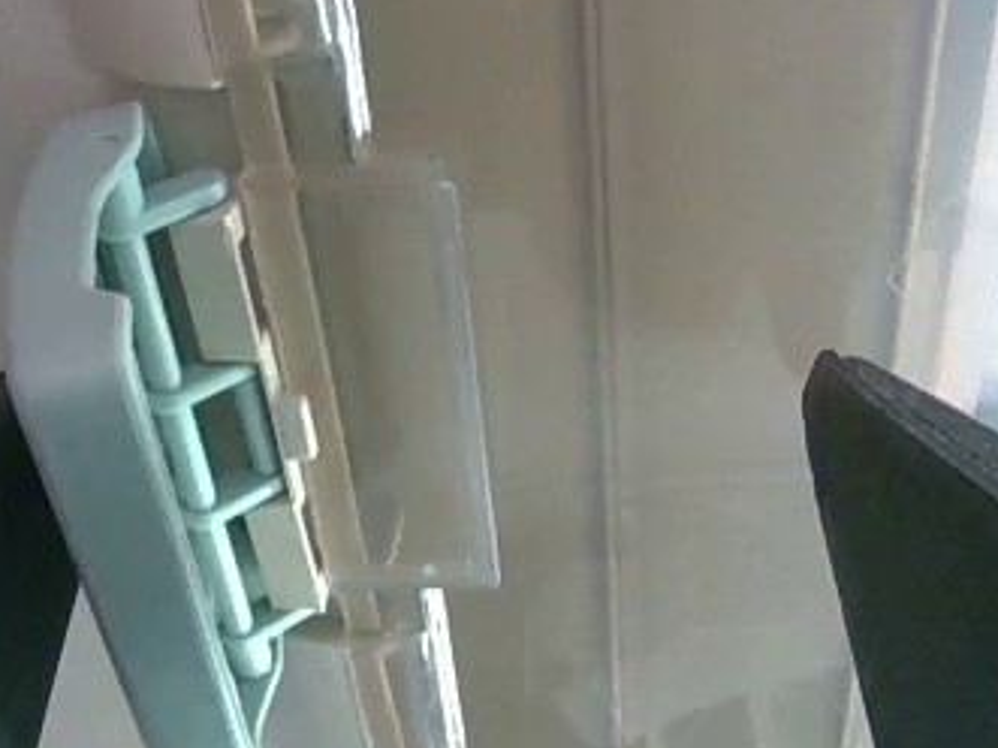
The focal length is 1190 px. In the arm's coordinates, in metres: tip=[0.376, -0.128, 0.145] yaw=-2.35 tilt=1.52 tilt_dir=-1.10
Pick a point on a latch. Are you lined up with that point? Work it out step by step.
Latch: pixel (161, 529)
Spot straight below the gripper: (326, 370)
Gap right in the image: about -0.039 m
Gap up in the image: about -0.025 m
Image right, in the arm's axes = (cos(yaw), sin(yaw)) = (cos(-2.35), sin(-2.35)) = (-0.703, -0.711)
Image up, in the arm's axes = (-sin(yaw), cos(yaw)) = (0.711, -0.703)
Move = gap right * image right + gap up * image up = -0.039 * (-0.703, -0.711) + (-0.025) * (0.711, -0.703) = (0.010, 0.045) m
Target = tip + move = (0.376, -0.128) + (0.010, 0.045) = (0.386, -0.083) m
Distance to move = sqrt(0.010^2 + 0.045^2) = 0.046 m
Lined up (within 0.02 m)? 0.046 >= 0.02, so no
